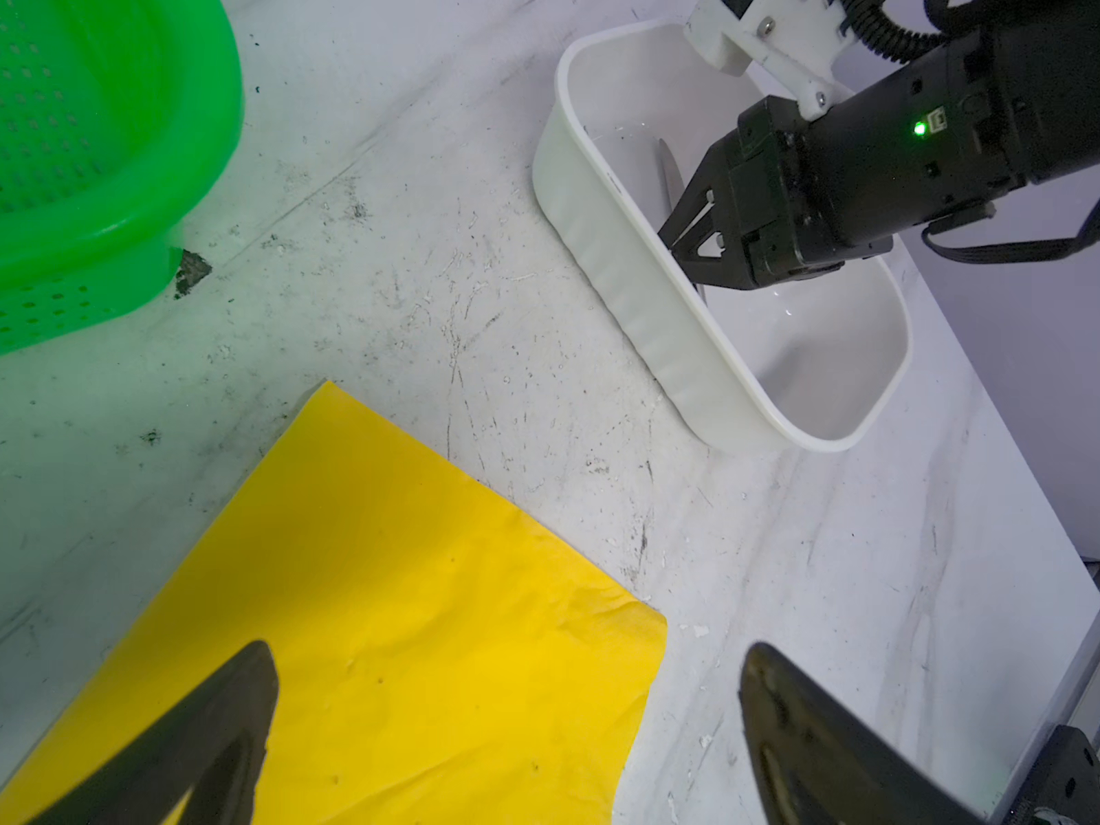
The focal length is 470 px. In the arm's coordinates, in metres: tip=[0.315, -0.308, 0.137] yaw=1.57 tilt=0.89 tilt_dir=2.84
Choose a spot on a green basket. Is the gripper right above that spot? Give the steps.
Green basket: pixel (55, 115)
Spot straight below the gripper: (416, 637)
Offset right in the picture ~ -0.169 m
Offset up in the picture ~ 0.195 m
Picture right, in the arm's axes = (cos(yaw), sin(yaw)) = (cos(1.57), sin(1.57)) = (0.001, 1.000)
Picture up, in the arm's axes = (-sin(yaw), cos(yaw)) = (-1.000, 0.001)
Move = offset right * picture right + offset up * picture up = -0.169 * (0.001, 1.000) + 0.195 * (-1.000, 0.001) = (-0.195, -0.169) m
New position = tip + move = (0.315, -0.308) + (-0.195, -0.169) = (0.120, -0.477) m
Distance to move = sqrt((-0.195)**2 + (-0.169)**2) = 0.258 m
Lined up (within 0.02 m)? 0.258 >= 0.02, so no
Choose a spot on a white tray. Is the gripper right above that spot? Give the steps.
White tray: pixel (779, 365)
Spot straight below the gripper: (416, 637)
Offset right in the picture ~ 0.243 m
Offset up in the picture ~ 0.156 m
Picture right, in the arm's axes = (cos(yaw), sin(yaw)) = (cos(1.57), sin(1.57)) = (0.001, 1.000)
Picture up, in the arm's axes = (-sin(yaw), cos(yaw)) = (-1.000, 0.001)
Move = offset right * picture right + offset up * picture up = 0.243 * (0.001, 1.000) + 0.156 * (-1.000, 0.001) = (-0.156, 0.243) m
New position = tip + move = (0.315, -0.308) + (-0.156, 0.243) = (0.159, -0.065) m
Distance to move = sqrt((-0.156)**2 + 0.243**2) = 0.289 m
Lined up (within 0.02 m)? 0.289 >= 0.02, so no
